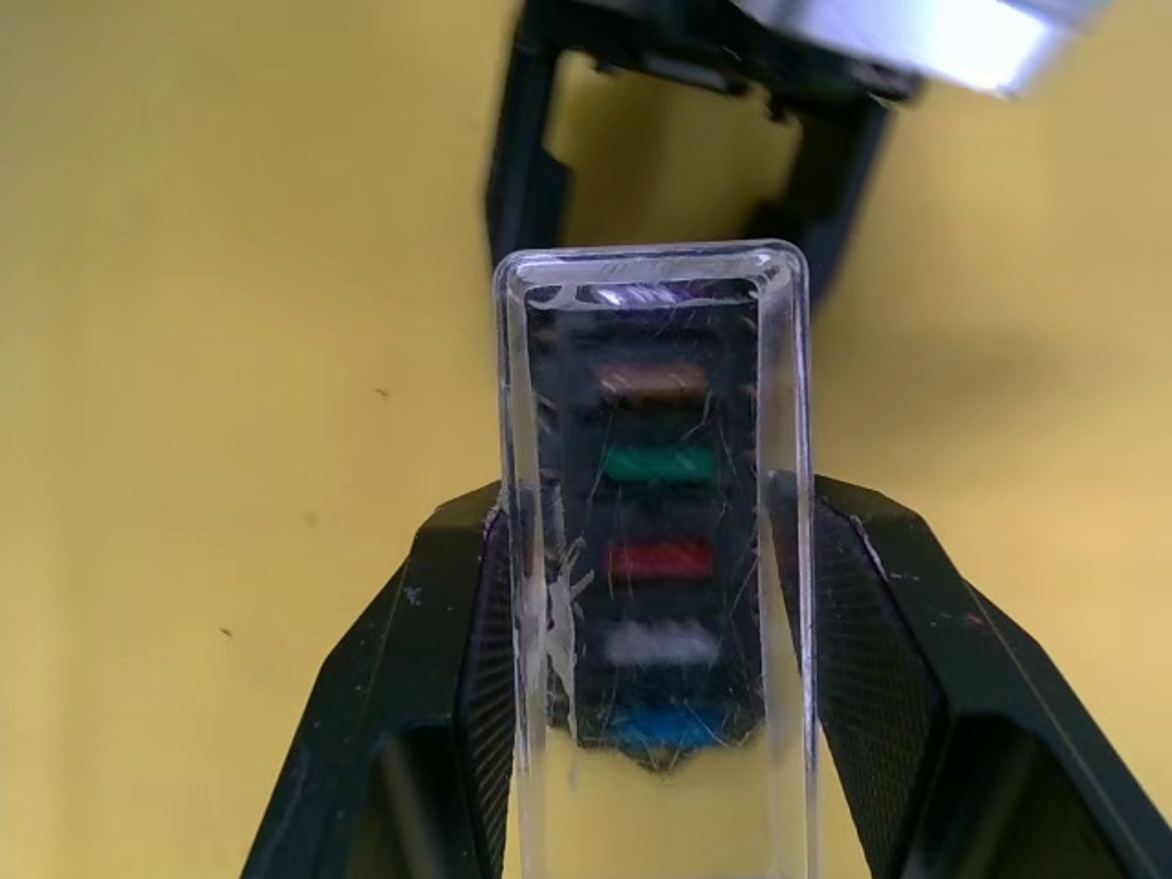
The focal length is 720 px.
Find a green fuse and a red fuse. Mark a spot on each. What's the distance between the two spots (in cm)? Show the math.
Green fuse: pixel (678, 462), depth: about 9.5 cm
Red fuse: pixel (685, 559), depth: about 9.5 cm
Offset across the image: about 1.3 cm
Depth offset = 9.5 - 9.5 = 0.0 cm
Distance = sqrt(offset across the image^2 + depth offset^2) = sqrt(1.3^2 + 0.0^2) = 1.3 cm
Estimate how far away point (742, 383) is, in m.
0.095
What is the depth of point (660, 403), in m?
0.095
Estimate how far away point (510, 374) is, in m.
0.097
